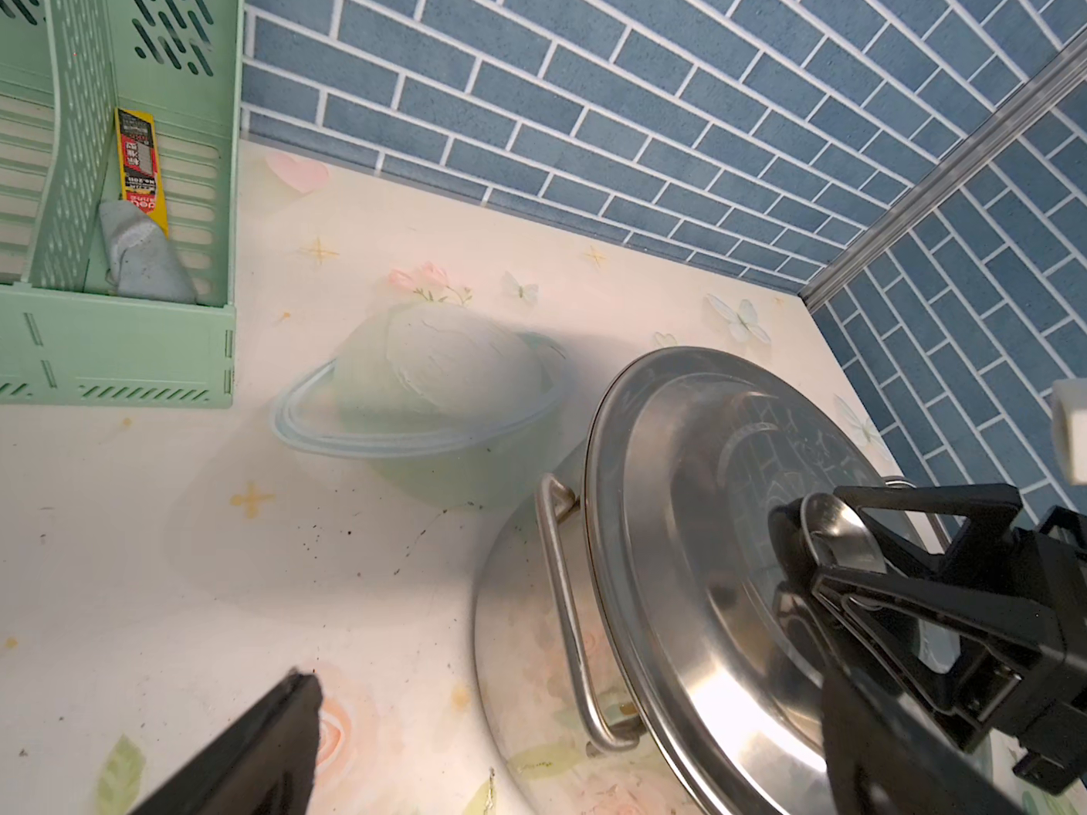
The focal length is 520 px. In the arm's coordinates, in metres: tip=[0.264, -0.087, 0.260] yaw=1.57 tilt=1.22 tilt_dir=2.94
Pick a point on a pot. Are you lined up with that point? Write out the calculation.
Pot: at (651, 649)
Where the gripper would land if lowered vertically: (328, 788)
Gap right in the image ≈ 0.076 m
Gap up in the image ≈ 0.030 m
Image right, in the arm's axes = (cos(yaw), sin(yaw)) = (cos(1.57), sin(1.57)) = (0.001, 1.000)
Image up, in the arm's axes = (-sin(yaw), cos(yaw)) = (-1.000, 0.001)
Move = gap right · image right + gap up · image up = 0.076 · (0.001, 1.000) + 0.030 · (-1.000, 0.001) = (-0.030, 0.076) m
Target = tip + move = (0.264, -0.087) + (-0.030, 0.076) = (0.234, -0.011) m
Length of the move = √((-0.030)² + 0.076²) = 0.082 m
Lined up (within 0.02 m)? 0.082 ≥ 0.02, so no
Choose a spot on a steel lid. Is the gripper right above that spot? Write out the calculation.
Steel lid: at (712, 446)
Where the gripper would land if lowered vertically: (328, 788)
Gap right in the image ≈ 0.115 m
Gap up in the image ≈ 0.120 m
Image right, in the arm's axes = (cos(yaw), sin(yaw)) = (cos(1.57), sin(1.57)) = (0.001, 1.000)
Image up, in the arm's axes = (-sin(yaw), cos(yaw)) = (-1.000, 0.001)
Move = gap right · image right + gap up · image up = 0.115 · (0.001, 1.000) + 0.120 · (-1.000, 0.001) = (-0.120, 0.115) m
Target = tip + move = (0.264, -0.087) + (-0.120, 0.115) = (0.144, 0.028) m
Length of the move = √((-0.120)² + 0.115²) = 0.166 m
Lined up (within 0.02 m)? 0.166 ≥ 0.02, so no
